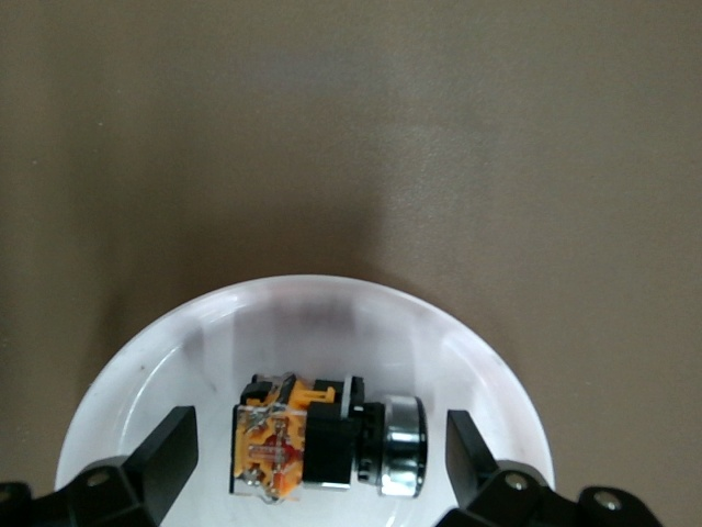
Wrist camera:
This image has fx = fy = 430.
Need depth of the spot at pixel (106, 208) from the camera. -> 157 mm
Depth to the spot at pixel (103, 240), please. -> 158 mm
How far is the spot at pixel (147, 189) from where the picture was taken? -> 156 mm
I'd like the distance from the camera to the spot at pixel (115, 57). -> 149 mm
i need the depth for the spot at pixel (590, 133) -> 159 mm
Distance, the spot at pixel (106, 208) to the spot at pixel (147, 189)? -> 17 mm
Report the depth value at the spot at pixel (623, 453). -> 180 mm
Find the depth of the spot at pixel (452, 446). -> 140 mm
